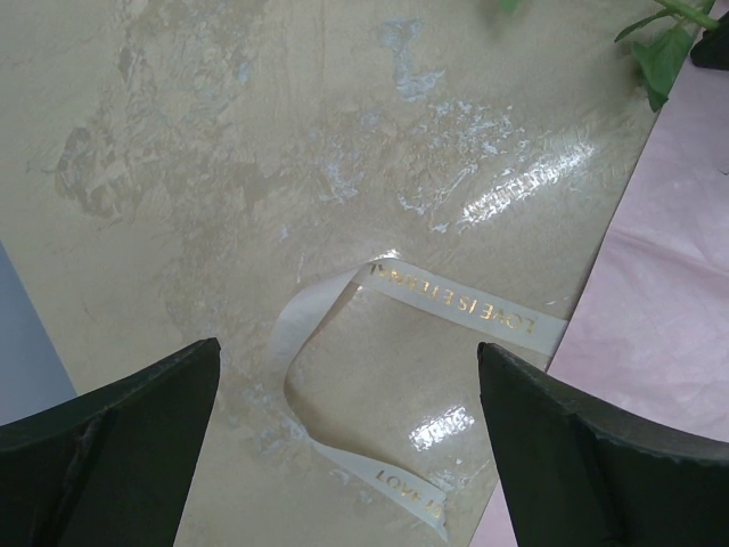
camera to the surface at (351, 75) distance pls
300 mm
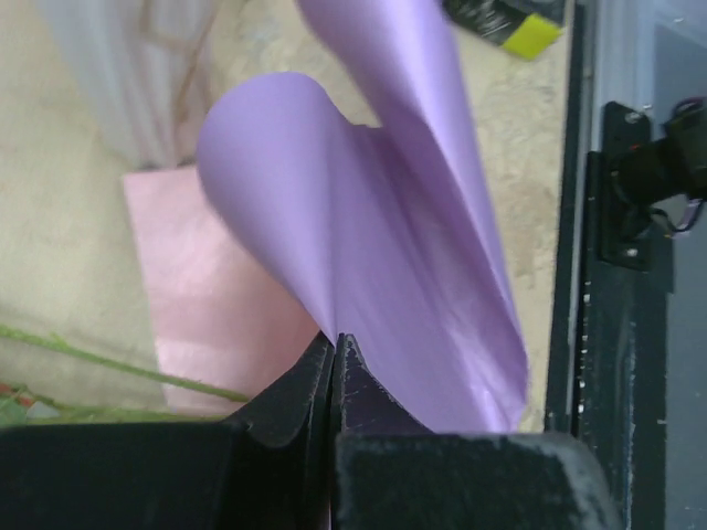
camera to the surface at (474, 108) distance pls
452 mm
